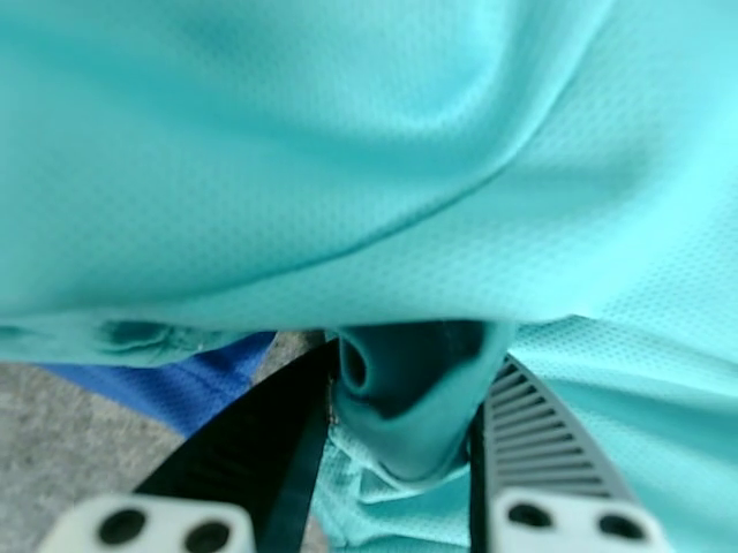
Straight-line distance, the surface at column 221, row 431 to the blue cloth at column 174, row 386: 3.4 cm.
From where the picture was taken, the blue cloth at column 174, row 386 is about 12.4 cm away.
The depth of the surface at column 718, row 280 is 11.3 cm.
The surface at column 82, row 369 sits 12.5 cm from the camera.
